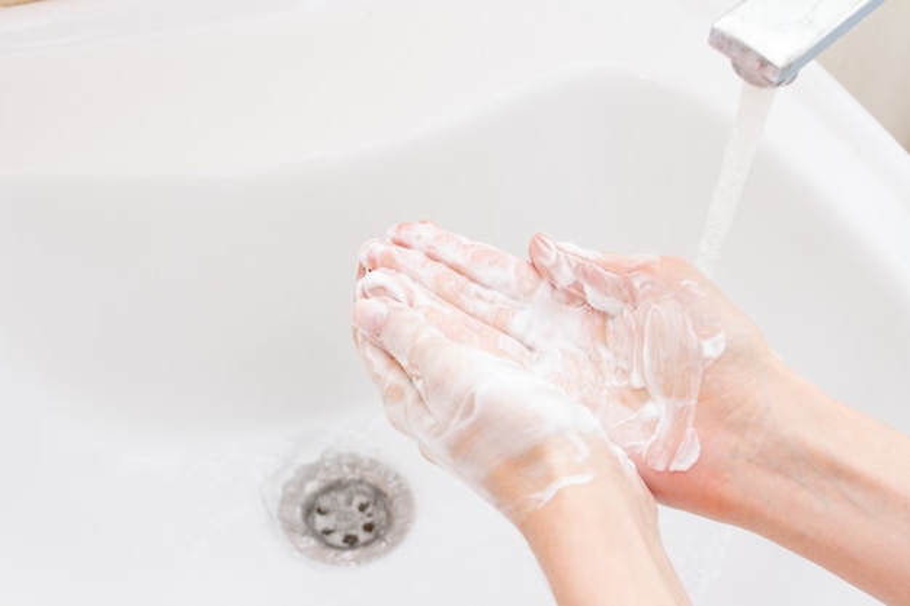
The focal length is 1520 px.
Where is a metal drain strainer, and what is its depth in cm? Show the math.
Location: (345, 509)
Edges: (279, 509), (412, 507)
Size in the image = sqrt((412 - 279)^2 + (509 - 507)^2) = 133 px
True size: about 7.0 cm
Distance from the camera = focal length * true size / size in the image = 1520 * 7.0 / 133 = 80.0 cm
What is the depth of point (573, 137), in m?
0.801
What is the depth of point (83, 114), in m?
0.748
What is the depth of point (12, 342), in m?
0.758
